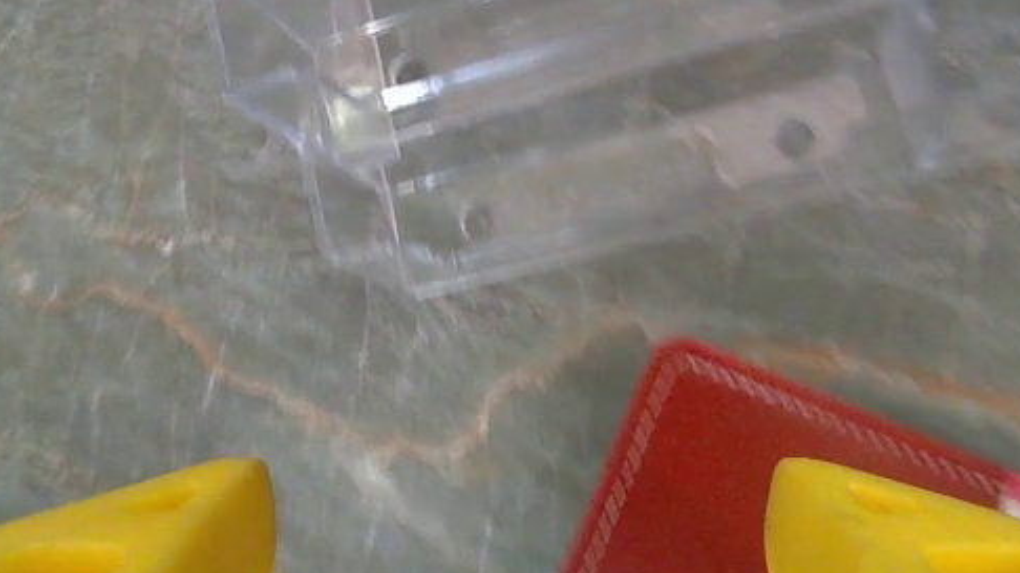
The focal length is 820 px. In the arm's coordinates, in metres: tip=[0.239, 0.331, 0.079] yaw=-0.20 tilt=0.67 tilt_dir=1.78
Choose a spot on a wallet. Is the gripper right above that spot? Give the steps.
Wallet: pixel (741, 553)
Where the gripper would land: (594, 448)
Error right in the picture ≈ 0.021 m
Error up in the picture ≈ -0.015 m
Picture right, in the arm's axes = (cos(yaw), sin(yaw)) = (cos(-0.20), sin(-0.20)) = (0.980, -0.199)
Picture up, in the arm's axes = (-sin(yaw), cos(yaw)) = (0.199, 0.980)
Move = error right * picture right + error up * picture up = 0.021 * (0.980, -0.199) + (-0.015) * (0.199, 0.980) = (0.018, -0.019) m
Goal = tip + move = (0.239, 0.331) + (0.018, -0.019) = (0.257, 0.312) m
Length of the move = sqrt(0.018^2 + (-0.019)^2) = 0.026 m
Lined up (within 0.02 m)? 0.026 >= 0.02, so no
